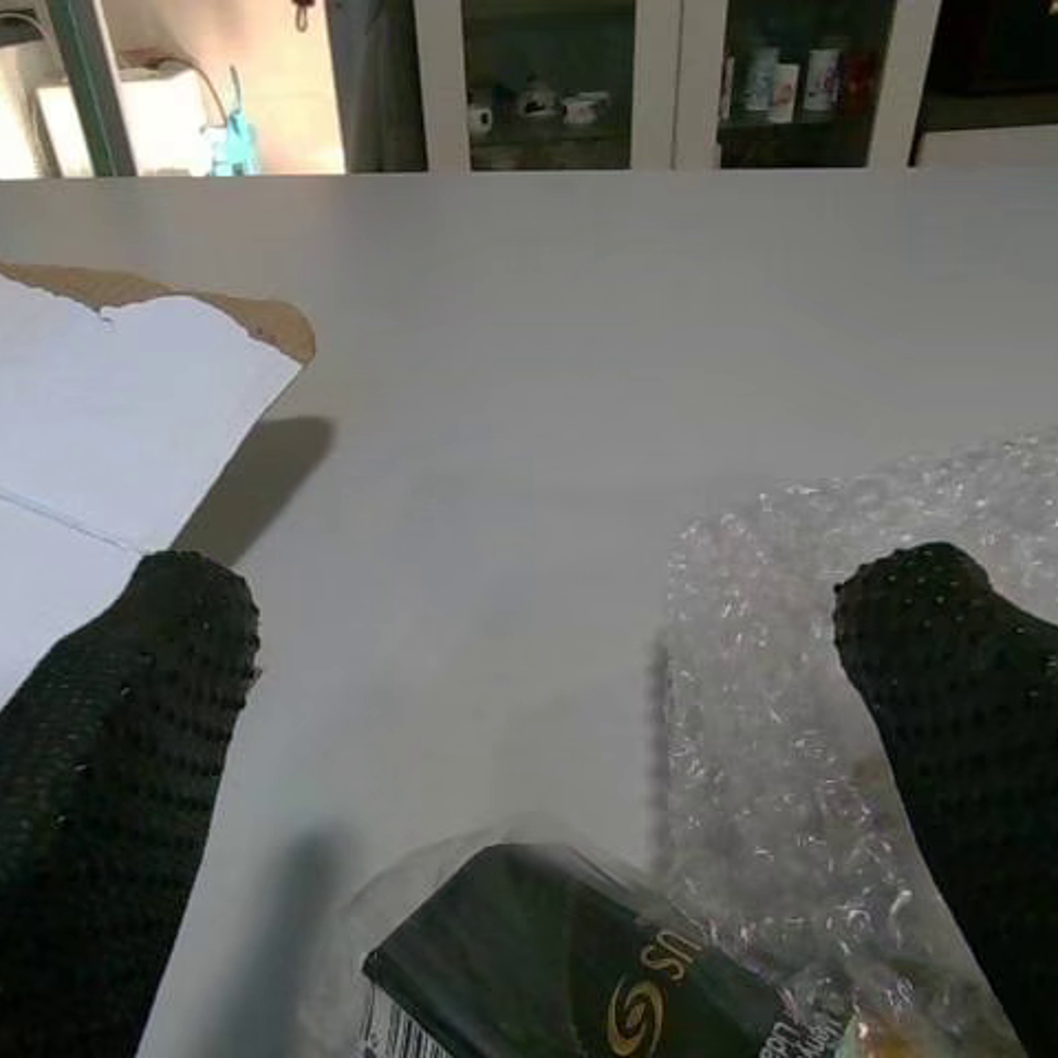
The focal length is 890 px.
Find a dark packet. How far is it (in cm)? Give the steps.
Pixel: (558, 995)
Opposite edges: (371, 951), (724, 951)
Size in the image = 724 - 371 = 353 px
Actual size ≈ 3.9 cm
Distance = focal length × actual size / size in the image = 890 × 3.9 / 353 = 9.8 cm
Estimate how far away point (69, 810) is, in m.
0.061
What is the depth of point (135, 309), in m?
0.241
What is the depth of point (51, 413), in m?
0.213
